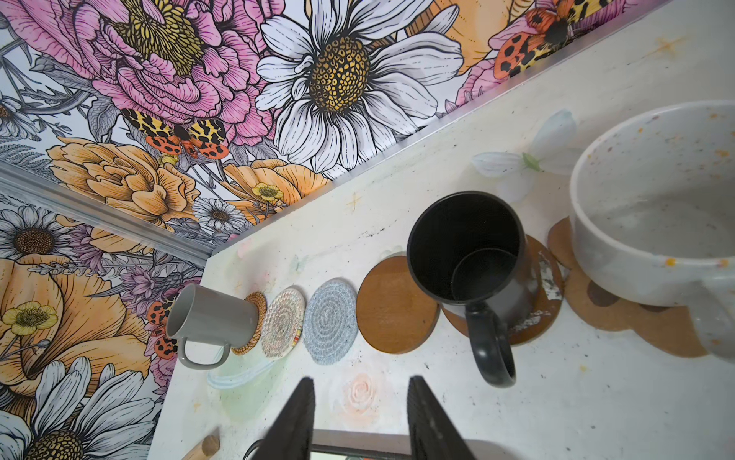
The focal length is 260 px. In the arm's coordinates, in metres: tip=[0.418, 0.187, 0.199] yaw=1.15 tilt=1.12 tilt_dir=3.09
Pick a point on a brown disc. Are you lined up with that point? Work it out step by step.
Brown disc: at (396, 312)
Going straight down, the gripper lands at: (486, 397)
Gap right in the image ≈ -0.077 m
Gap up in the image ≈ 0.083 m
Image right, in the arm's axes = (cos(yaw), sin(yaw)) = (cos(1.15), sin(1.15)) = (0.408, 0.913)
Image up, in the arm's axes = (-sin(yaw), cos(yaw)) = (-0.913, 0.408)
Move = gap right × image right + gap up × image up = -0.077 × (0.408, 0.913) + 0.083 × (-0.913, 0.408) = (-0.107, -0.036) m
New position = tip + move = (0.418, 0.187) + (-0.107, -0.036) = (0.311, 0.151) m
Length of the move = √((-0.107)² + (-0.036)²) = 0.113 m
Lined up (within 0.02 m)? 0.113 ≥ 0.02, so no
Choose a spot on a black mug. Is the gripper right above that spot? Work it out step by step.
Black mug: at (468, 256)
Going straight down, the gripper lands at: (486, 397)
Gap right in the image ≈ 0.016 m (measured parallel to the ground, though from here the point appears left of the landing spot)
Gap up in the image ≈ 0.118 m
Image right, in the arm's axes = (cos(yaw), sin(yaw)) = (cos(1.15), sin(1.15)) = (0.408, 0.913)
Image up, in the arm's axes = (-sin(yaw), cos(yaw)) = (-0.913, 0.408)
Move = gap right × image right + gap up × image up = 0.016 × (0.408, 0.913) + 0.118 × (-0.913, 0.408) = (-0.101, 0.063) m
New position = tip + move = (0.418, 0.187) + (-0.101, 0.063) = (0.317, 0.250) m
Length of the move = √((-0.101)² + 0.063²) = 0.119 m
Lined up (within 0.02 m)? 0.119 ≥ 0.02, so no
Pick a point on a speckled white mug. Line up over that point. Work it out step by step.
Speckled white mug: at (652, 187)
Going straight down, the gripper lands at: (486, 397)
Gap right in the image ≈ 0.151 m
Gap up in the image ≈ 0.119 m
Image right, in the arm's axes = (cos(yaw), sin(yaw)) = (cos(1.15), sin(1.15)) = (0.408, 0.913)
Image up, in the arm's axes = (-sin(yaw), cos(yaw)) = (-0.913, 0.408)
Move = gap right × image right + gap up × image up = 0.151 × (0.408, 0.913) + 0.119 × (-0.913, 0.408) = (-0.047, 0.186) m
New position = tip + move = (0.418, 0.187) + (-0.047, 0.186) = (0.371, 0.373) m
Length of the move = √((-0.047)² + 0.186²) = 0.192 m
Lined up already (within 0.02 m)? 0.192 ≥ 0.02, so no
